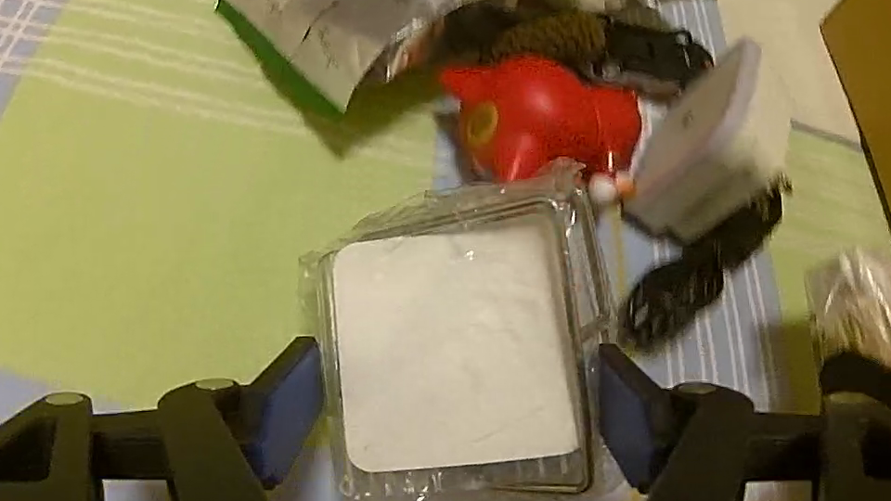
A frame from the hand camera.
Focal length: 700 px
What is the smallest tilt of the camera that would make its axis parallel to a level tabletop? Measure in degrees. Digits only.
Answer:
59
